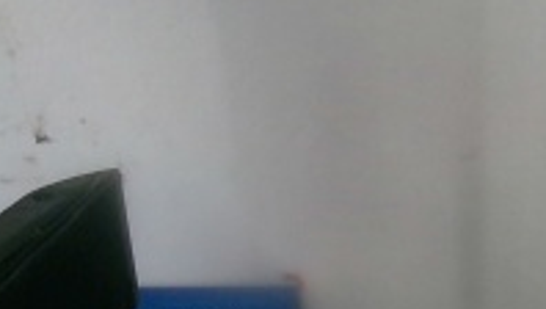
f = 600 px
Measured in 3D, the distance from the spot at (412,177) to the spot at (508,86) is 55 mm.
Going straight from the spot at (517,222) to the spot at (541,166) covers 26 mm.
The real-world distance between the spot at (395,15) and the spot at (533,224) is approximately 104 mm.
